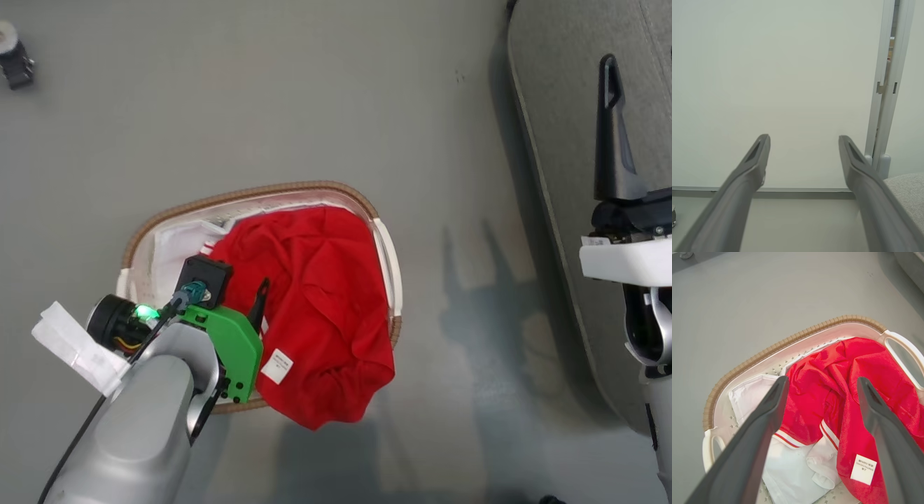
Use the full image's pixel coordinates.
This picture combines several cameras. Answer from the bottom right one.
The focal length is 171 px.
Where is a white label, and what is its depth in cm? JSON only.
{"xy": [863, 469], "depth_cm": 22.0}
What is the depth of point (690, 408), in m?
0.36
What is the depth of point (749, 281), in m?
0.45
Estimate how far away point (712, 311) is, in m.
0.42
